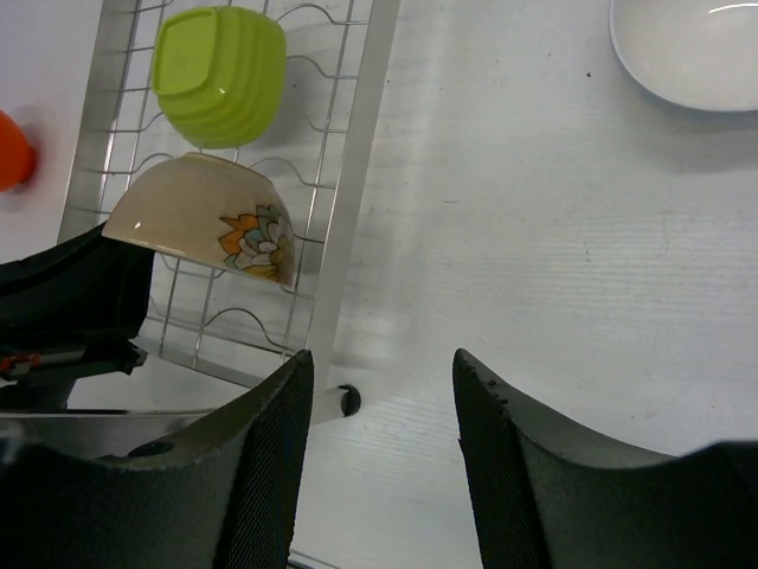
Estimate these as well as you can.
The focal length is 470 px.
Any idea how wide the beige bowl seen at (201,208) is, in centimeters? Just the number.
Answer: 8.4
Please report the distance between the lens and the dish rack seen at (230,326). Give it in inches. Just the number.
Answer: 15.9
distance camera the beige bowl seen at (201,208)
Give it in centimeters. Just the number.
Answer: 22.3
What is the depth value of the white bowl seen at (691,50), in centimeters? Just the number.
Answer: 26.6
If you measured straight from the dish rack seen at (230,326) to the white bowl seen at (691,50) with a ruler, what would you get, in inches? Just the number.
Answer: 15.0
